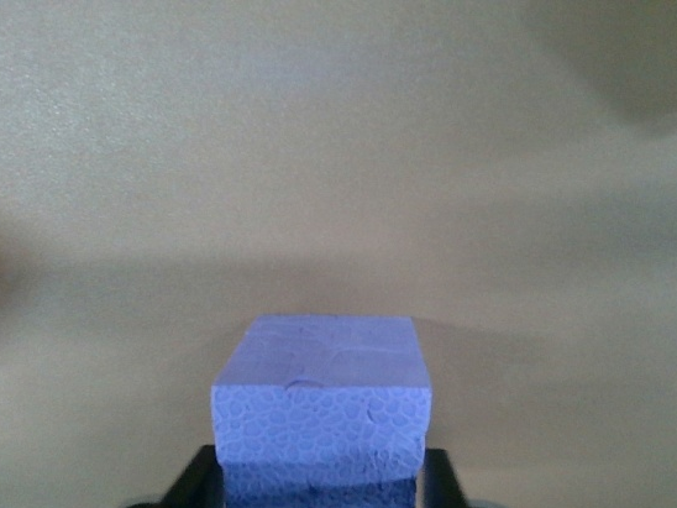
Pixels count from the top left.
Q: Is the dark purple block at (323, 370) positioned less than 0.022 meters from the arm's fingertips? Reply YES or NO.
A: NO
